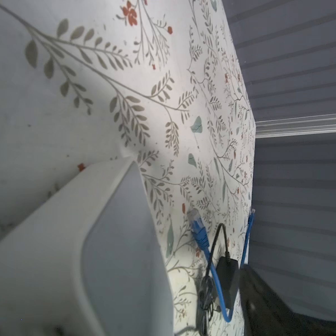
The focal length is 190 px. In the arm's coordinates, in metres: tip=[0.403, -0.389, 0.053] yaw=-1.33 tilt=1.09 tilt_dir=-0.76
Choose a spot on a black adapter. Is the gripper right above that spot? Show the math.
Black adapter: at (228, 277)
Going straight down, the gripper lands at: (114, 260)
Offset right in the image ≈ 0.177 m
Offset up in the image ≈ -0.079 m
Image right, in the arm's axes = (cos(yaw), sin(yaw)) = (cos(-1.33), sin(-1.33)) = (0.238, -0.971)
Image up, in the arm's axes = (-sin(yaw), cos(yaw)) = (0.971, 0.238)
Move = offset right × image right + offset up × image up = 0.177 × (0.238, -0.971) + (-0.079) × (0.971, 0.238) = (-0.035, -0.191) m
New position = tip + move = (0.403, -0.389) + (-0.035, -0.191) = (0.368, -0.580) m
Distance to move = √((-0.035)² + (-0.191)²) = 0.194 m
Lined up (within 0.02 m)? 0.194 ≥ 0.02, so no
